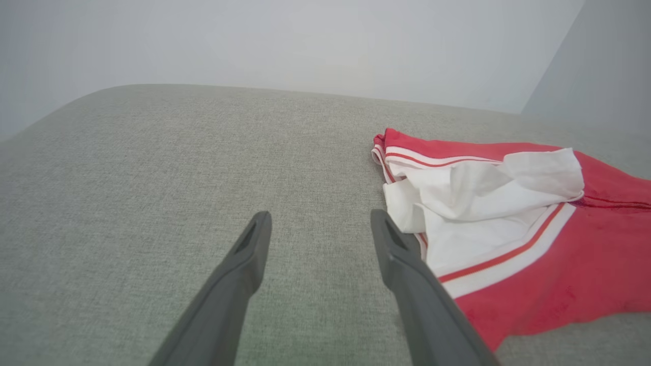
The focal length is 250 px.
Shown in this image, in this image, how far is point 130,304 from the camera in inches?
5.59

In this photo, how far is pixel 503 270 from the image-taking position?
14.9 cm

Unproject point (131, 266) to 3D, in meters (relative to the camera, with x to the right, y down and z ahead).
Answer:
(-0.126, 0.062, 0.158)

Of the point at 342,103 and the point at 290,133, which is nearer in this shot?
the point at 290,133

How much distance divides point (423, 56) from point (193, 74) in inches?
20.10

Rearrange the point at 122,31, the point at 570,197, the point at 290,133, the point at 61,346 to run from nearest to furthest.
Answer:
1. the point at 61,346
2. the point at 570,197
3. the point at 290,133
4. the point at 122,31

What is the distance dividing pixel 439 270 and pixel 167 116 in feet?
1.084

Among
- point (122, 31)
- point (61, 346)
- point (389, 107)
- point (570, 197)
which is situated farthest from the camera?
point (122, 31)

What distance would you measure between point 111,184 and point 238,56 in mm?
413

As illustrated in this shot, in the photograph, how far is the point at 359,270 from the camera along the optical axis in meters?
0.162

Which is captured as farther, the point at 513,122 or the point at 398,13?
the point at 398,13

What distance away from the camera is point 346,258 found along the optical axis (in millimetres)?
168

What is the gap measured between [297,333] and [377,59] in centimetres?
54.6

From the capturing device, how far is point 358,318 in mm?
143

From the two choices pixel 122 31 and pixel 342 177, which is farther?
pixel 122 31

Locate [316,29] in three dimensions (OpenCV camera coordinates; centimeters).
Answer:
(-1.5, -29.4, 50.4)

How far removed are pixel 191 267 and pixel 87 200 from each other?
0.396 feet

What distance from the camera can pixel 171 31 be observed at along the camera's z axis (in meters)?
0.495

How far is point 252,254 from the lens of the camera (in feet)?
0.261

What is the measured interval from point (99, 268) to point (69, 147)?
0.585ft

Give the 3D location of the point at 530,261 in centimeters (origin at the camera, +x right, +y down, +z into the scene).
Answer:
(13.4, 5.8, 15.6)

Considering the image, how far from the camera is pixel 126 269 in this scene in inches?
6.15

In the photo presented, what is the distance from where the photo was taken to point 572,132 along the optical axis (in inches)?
13.03
